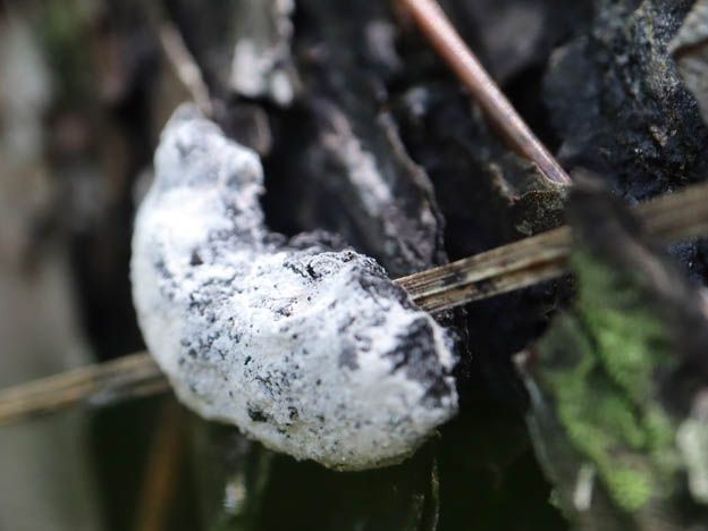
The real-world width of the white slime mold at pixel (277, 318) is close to 9 mm.
